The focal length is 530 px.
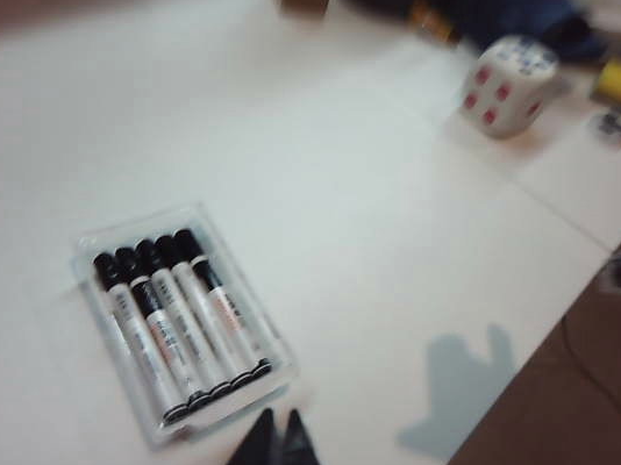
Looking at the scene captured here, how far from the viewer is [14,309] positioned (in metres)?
0.385

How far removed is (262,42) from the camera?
0.657 meters

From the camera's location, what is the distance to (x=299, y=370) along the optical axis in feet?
1.306

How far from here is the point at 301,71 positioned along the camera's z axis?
63.8 centimetres

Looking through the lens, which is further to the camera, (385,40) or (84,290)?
(385,40)

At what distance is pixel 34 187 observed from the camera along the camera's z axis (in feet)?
1.487

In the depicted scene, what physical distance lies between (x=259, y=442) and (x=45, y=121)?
49.5 centimetres

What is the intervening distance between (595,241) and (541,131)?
0.584 feet

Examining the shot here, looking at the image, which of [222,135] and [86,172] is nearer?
[86,172]

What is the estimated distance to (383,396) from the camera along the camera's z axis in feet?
1.302

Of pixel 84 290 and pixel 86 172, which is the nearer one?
pixel 84 290

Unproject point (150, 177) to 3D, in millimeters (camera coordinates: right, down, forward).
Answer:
(-146, -51, 487)

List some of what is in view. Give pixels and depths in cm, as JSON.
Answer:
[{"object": "grooves", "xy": [175, 324], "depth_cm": 38.5}]

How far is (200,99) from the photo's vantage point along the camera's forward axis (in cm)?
56.7

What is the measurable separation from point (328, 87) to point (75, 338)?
399 mm

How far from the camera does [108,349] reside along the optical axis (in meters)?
0.380

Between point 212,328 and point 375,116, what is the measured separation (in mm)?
339

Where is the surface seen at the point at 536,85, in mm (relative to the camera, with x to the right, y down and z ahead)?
(256, -167, 588)
